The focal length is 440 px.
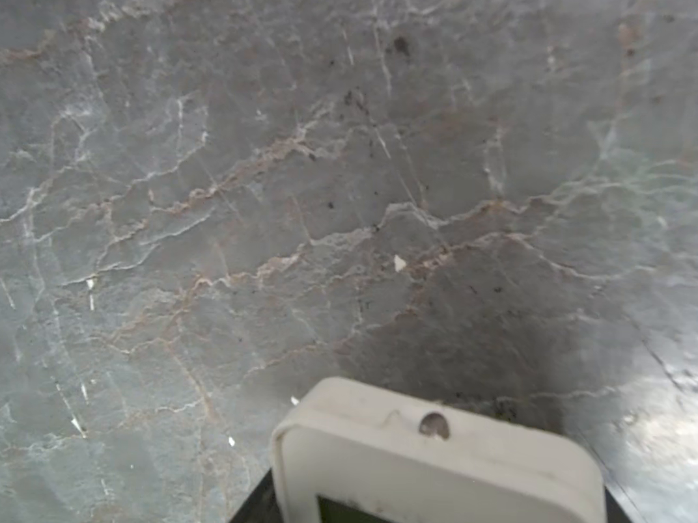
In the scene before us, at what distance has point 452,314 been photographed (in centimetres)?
9.5

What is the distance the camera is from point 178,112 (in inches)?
4.28

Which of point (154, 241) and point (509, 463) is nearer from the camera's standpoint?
point (509, 463)

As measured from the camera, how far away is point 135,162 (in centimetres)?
11.7

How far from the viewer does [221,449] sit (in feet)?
0.438

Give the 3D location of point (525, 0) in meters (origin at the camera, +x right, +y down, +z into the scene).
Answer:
(0.032, -0.045, 0.073)

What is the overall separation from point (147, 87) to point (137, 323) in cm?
5.8

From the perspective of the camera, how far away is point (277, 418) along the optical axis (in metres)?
0.123

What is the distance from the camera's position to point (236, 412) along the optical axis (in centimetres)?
12.7

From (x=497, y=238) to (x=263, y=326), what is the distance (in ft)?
0.203

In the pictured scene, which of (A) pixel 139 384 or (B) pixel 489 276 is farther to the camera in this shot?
(A) pixel 139 384

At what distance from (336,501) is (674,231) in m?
0.077

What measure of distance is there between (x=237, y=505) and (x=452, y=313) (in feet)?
0.285

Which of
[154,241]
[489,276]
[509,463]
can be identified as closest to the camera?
[509,463]

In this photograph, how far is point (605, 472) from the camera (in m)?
0.091

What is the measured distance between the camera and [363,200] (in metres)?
0.096

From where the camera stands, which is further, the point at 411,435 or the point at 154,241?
the point at 154,241

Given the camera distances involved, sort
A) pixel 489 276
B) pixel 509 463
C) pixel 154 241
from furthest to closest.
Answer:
pixel 154 241 → pixel 489 276 → pixel 509 463

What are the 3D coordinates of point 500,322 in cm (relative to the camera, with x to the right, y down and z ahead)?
(3.3, 1.2, 9.2)

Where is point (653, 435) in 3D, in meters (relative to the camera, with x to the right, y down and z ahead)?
(0.065, 0.035, 0.085)

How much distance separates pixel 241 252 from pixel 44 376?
0.269ft

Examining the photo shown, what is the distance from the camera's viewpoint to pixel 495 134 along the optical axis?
0.268 ft
